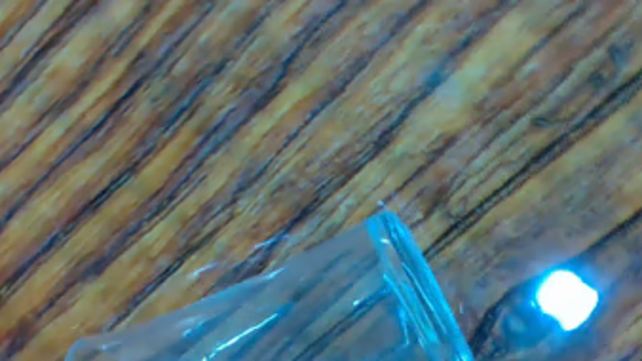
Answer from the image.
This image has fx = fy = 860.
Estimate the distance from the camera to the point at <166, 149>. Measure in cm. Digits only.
35.6

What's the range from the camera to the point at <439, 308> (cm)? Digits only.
28.7

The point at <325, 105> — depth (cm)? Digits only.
34.8

